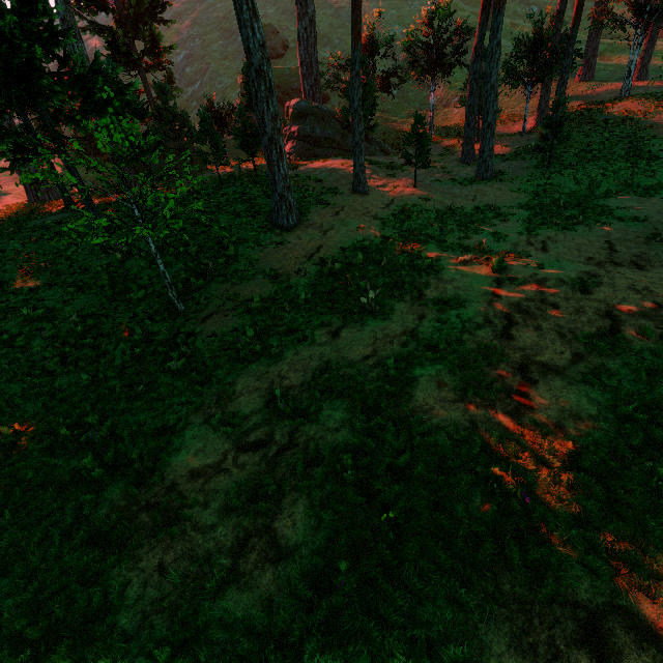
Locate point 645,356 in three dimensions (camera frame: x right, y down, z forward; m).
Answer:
(6.10, 0.49, 6.43)

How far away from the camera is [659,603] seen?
354cm

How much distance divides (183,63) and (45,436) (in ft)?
187

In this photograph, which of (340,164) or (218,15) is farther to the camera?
(218,15)

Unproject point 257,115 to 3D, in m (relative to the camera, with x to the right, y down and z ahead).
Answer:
(-2.87, -8.37, 12.85)

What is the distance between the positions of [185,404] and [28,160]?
1284cm

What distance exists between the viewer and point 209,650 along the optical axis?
3.86m

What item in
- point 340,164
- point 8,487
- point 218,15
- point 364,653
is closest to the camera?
point 364,653

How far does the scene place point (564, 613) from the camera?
3.60 m

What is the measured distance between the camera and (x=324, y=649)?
12.1 feet

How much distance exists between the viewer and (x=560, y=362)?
22.1 ft

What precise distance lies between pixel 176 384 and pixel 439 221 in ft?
43.6

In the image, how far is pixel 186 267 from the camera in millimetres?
12664

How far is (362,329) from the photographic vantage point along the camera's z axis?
913cm

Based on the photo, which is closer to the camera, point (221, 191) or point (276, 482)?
point (276, 482)

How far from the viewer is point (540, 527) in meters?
4.32

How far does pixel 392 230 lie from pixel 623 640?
44.7 feet

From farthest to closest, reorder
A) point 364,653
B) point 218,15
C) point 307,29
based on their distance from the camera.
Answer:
point 218,15, point 307,29, point 364,653

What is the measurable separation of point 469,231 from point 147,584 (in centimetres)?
1534

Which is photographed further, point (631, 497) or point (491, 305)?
point (491, 305)

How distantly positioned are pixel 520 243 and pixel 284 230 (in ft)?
31.8

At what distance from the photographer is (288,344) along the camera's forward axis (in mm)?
9180

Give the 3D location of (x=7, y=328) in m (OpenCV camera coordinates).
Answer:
(-9.95, -0.08, 10.19)
